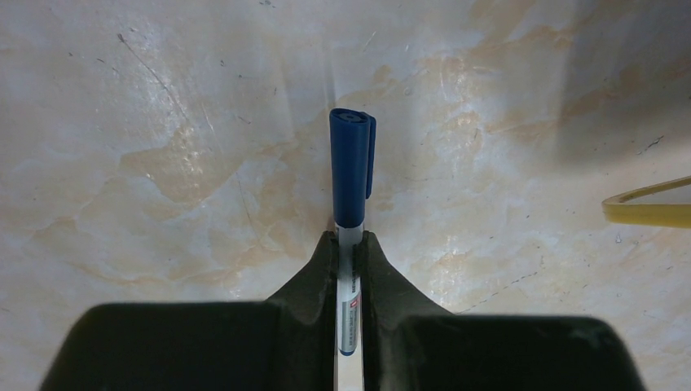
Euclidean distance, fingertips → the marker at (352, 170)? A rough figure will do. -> 5 cm
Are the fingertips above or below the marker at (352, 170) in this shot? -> below
